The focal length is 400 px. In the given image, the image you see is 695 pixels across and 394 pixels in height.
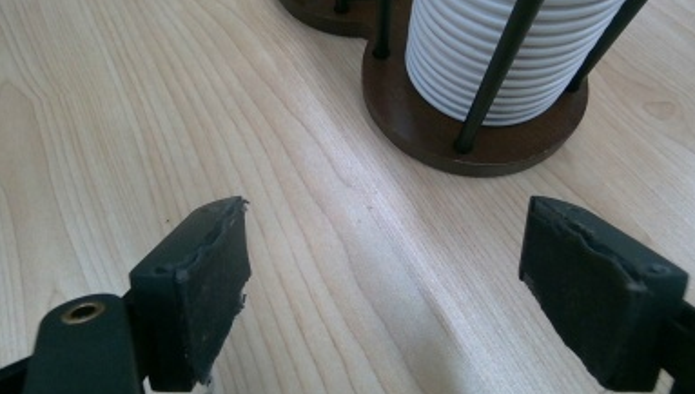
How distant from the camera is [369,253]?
0.536 ft

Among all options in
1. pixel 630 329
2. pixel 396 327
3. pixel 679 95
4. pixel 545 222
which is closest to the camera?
pixel 630 329

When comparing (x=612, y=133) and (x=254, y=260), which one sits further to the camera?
(x=612, y=133)

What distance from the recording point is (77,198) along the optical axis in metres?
0.180

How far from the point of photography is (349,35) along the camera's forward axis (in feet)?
0.704

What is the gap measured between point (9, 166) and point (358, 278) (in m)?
0.175

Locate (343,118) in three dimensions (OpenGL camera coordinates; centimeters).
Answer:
(-0.2, 3.8, -19.3)

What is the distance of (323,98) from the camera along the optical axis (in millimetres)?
199

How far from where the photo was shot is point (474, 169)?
0.171m

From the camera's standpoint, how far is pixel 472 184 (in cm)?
17.5

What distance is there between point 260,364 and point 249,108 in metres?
0.120

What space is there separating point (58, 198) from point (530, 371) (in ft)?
0.694

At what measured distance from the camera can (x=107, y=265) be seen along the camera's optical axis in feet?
0.543

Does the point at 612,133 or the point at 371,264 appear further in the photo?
the point at 612,133

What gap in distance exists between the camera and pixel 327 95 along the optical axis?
0.200 metres

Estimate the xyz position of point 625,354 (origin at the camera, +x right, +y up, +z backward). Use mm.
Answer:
(48, -27, -66)

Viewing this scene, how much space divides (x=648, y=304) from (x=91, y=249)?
0.625ft

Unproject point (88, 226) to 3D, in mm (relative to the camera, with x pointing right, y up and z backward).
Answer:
(-114, -13, -174)

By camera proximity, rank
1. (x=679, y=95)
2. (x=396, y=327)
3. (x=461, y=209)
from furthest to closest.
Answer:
(x=679, y=95), (x=461, y=209), (x=396, y=327)

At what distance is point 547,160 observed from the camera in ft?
0.589

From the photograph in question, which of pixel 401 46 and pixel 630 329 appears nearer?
pixel 630 329

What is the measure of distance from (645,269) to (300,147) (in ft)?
0.481

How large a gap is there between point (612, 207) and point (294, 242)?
0.138 meters
